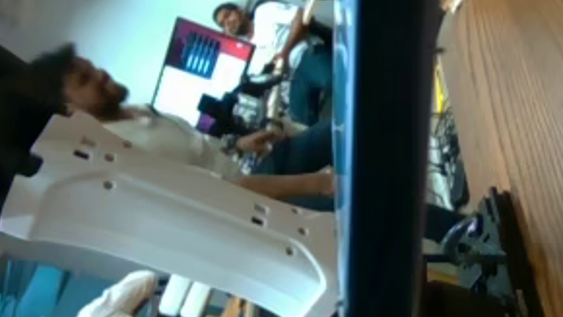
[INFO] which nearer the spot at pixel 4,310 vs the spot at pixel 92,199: The spot at pixel 92,199.
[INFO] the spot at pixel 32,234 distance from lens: 37 centimeters.
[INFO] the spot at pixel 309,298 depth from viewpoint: 40 centimeters.
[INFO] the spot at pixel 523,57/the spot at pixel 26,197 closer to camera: The spot at pixel 26,197.
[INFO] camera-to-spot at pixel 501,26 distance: 69 centimeters.
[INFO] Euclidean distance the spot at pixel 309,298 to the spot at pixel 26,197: 17 centimeters.
